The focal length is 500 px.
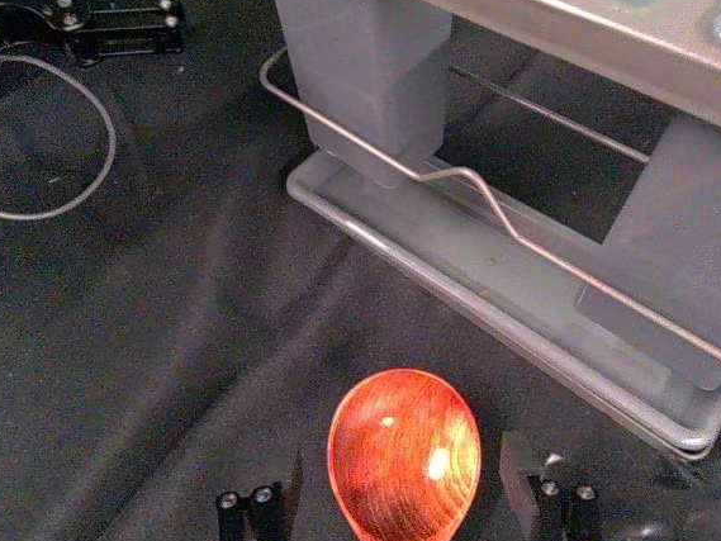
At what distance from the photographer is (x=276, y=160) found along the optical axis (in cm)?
31.2

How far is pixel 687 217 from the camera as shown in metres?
0.14

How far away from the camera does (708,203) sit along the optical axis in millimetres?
130

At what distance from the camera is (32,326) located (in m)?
0.27

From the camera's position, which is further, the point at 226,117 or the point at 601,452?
the point at 226,117

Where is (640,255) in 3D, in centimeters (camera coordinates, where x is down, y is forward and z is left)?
(-0.5, 16.0, -9.1)

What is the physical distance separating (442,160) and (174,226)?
0.17 metres

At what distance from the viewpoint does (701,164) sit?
124mm

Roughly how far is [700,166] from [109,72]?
38.8 centimetres

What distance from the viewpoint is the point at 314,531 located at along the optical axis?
210 millimetres

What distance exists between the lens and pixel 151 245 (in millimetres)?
289

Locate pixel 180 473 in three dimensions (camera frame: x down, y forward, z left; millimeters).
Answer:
(91, 225, 81)

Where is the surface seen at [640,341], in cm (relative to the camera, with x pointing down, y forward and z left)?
(2.7, 18.6, -10.6)

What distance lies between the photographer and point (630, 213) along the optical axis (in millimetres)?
153

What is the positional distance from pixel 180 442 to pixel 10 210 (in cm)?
19.8

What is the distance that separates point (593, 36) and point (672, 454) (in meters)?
0.17

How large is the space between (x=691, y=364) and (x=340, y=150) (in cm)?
17.4

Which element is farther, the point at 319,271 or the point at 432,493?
the point at 319,271

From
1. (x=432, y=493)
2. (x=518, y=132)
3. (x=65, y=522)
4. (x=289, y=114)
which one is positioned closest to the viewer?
(x=432, y=493)

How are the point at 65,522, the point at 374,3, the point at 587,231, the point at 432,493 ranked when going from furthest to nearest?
the point at 587,231
the point at 65,522
the point at 432,493
the point at 374,3

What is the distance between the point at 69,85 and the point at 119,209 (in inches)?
5.13

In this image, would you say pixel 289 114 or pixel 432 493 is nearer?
pixel 432 493

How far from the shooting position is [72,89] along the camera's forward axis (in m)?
0.36
